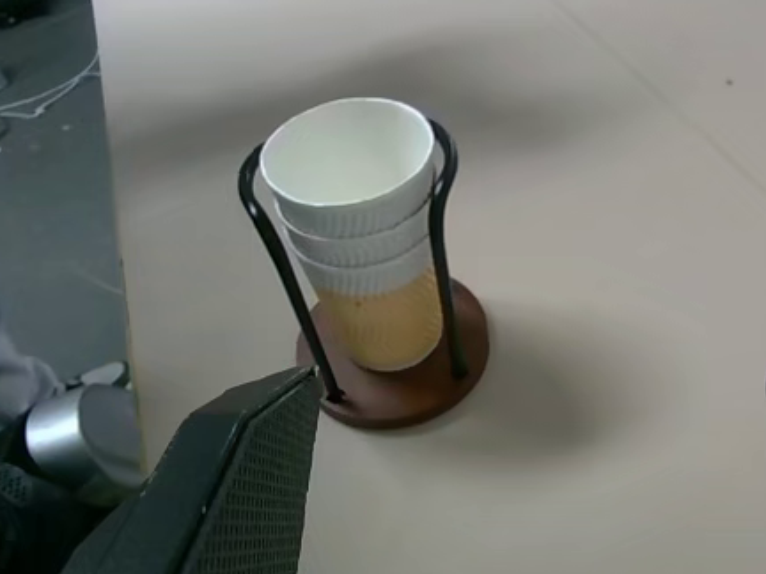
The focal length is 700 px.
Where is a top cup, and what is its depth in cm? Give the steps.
Location: (360, 137)
Opposite edges: (274, 191), (435, 142)
Span in the image = √((435 − 274)² + (191 − 142)²) = 168 px
True span ≈ 6.7 cm
Depth = focal length × true span ÷ span in the image = 700 × 6.7 ÷ 168 = 27.9 cm
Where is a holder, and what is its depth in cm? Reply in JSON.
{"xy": [371, 399], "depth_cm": 35.5}
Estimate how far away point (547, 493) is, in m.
0.324
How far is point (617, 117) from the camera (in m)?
0.504
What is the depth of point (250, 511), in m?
0.074
